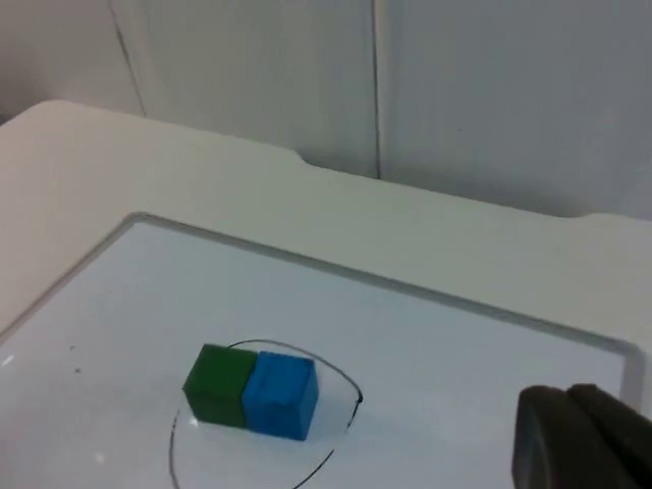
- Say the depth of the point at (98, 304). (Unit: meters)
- Estimated at 0.665 meters.
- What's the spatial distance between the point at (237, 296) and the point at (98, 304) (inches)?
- Somewhere around 5.9 inches.
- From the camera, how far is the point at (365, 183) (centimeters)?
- Looks like 81.8 centimeters.
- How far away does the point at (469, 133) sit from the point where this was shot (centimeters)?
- Around 75.8 centimeters.
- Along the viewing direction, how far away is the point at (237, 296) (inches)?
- The point at (237, 296) sits about 26.0 inches away.
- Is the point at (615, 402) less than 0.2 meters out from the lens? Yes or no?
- yes
